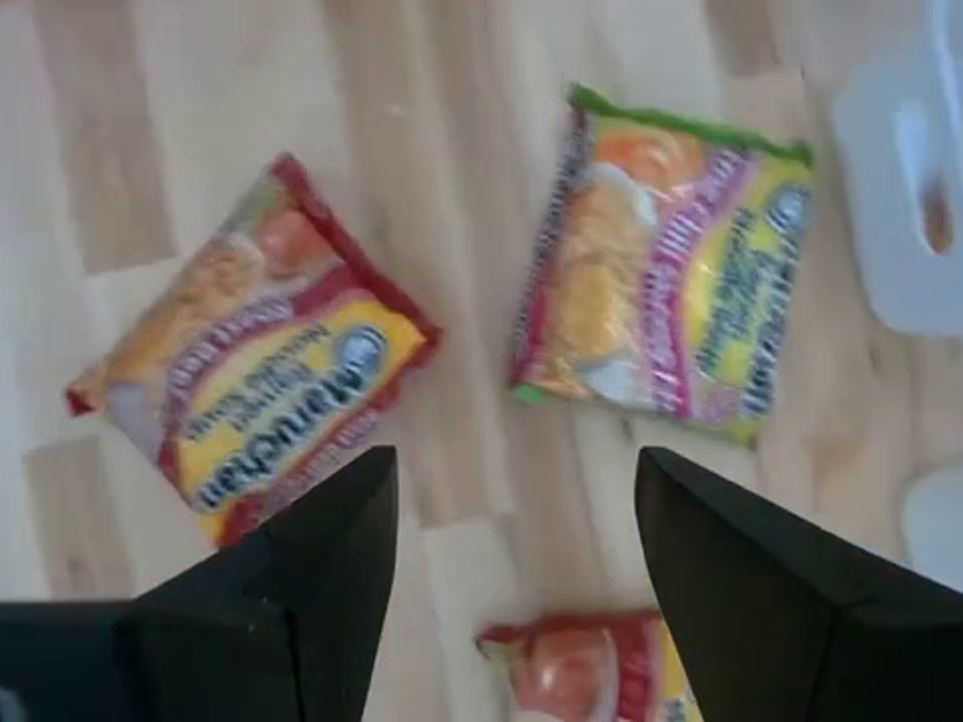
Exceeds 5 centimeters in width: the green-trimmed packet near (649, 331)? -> yes
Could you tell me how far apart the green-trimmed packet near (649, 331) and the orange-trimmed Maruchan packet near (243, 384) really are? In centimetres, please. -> 16.6
